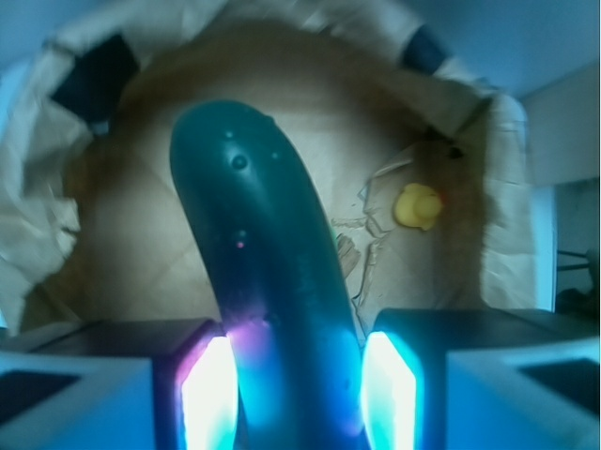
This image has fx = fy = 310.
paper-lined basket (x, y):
(56, 225)
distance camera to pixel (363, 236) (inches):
9
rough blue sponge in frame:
No
